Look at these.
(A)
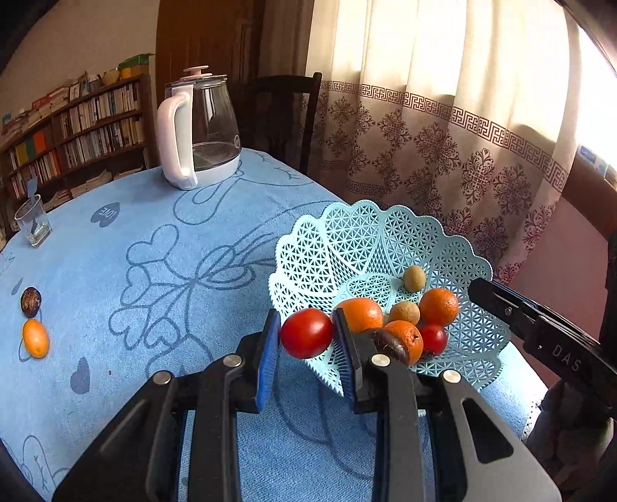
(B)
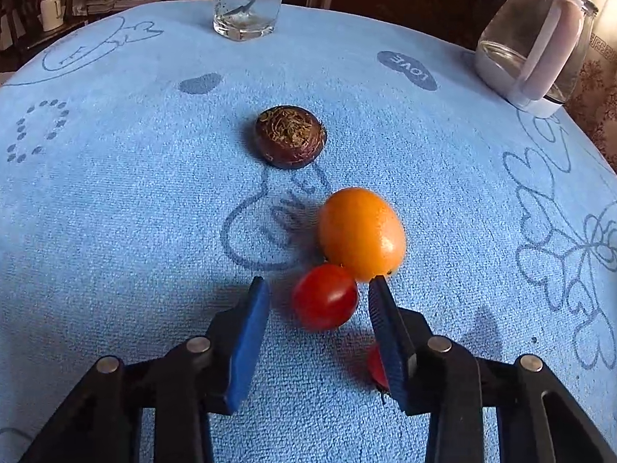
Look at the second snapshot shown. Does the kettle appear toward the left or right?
right

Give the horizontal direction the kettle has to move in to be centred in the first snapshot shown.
right

